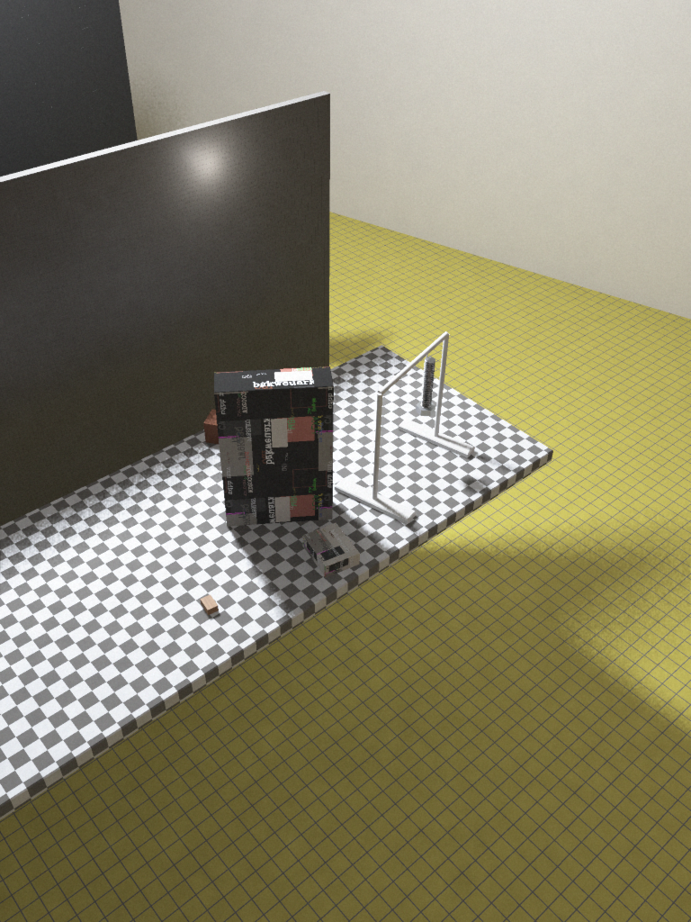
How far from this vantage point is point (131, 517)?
161.5cm

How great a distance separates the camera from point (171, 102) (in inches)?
187.10

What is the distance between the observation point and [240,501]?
5.131 ft

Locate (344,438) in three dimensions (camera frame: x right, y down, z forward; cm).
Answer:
(-0.3, -4.6, 179.9)

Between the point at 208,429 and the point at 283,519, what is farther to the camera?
the point at 208,429

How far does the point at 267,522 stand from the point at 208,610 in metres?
0.227

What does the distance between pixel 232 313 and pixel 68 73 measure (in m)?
0.913

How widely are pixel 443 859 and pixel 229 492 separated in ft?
3.405

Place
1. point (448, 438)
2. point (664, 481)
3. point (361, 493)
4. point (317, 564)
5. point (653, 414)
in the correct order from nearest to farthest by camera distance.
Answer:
point (317, 564)
point (361, 493)
point (448, 438)
point (664, 481)
point (653, 414)

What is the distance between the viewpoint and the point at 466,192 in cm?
407.1

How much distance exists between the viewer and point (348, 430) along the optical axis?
181.7cm

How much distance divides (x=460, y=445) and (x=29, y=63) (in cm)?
150.2

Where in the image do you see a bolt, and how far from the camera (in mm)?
(427, 389), 1627 mm

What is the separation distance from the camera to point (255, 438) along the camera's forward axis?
1479mm

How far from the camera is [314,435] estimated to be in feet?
4.883

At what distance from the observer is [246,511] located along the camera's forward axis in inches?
62.29

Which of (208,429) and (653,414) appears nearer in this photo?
(208,429)

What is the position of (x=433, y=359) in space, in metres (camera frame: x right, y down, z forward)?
(0.157, -0.181, 1.596)
